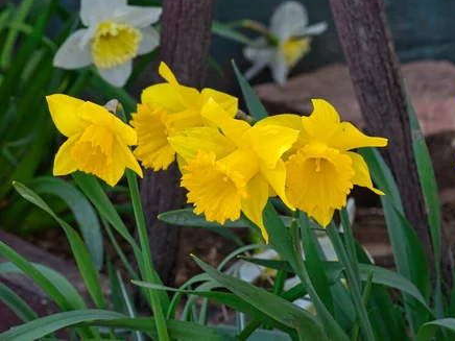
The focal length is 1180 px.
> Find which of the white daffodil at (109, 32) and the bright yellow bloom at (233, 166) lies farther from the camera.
the white daffodil
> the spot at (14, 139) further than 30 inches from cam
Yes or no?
yes
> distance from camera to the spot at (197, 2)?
36.5 inches
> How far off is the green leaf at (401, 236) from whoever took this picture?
32.8 inches
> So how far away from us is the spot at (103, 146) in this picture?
25.2 inches
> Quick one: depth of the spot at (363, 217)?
50.1 inches
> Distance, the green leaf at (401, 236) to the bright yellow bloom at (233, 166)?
9.5 inches
